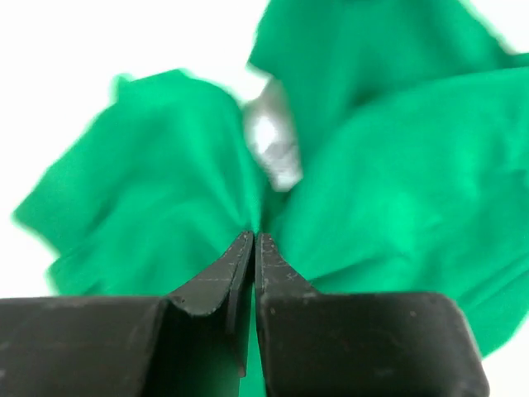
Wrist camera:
1. i need the depth for the cloth at <397, 165>
Use a full sentence.
Measured from the camera, the cloth at <397, 165> is 203 mm away.
2. Is the gripper going to be short of the white neck label at <274, 145> even after moving 36 mm in the direction it points? Write 1 for yes and 0 for no.
1
3. How far to the left or right of where the gripper is pointing is the white neck label at <274, 145>? Use a full sentence.
The left/right displacement of the white neck label at <274, 145> relative to the tool tip is 11 mm right.
4. Tell me if the cloth at <397, 165> is further right than the fingers. Write 1 for yes and 0 for no.
1
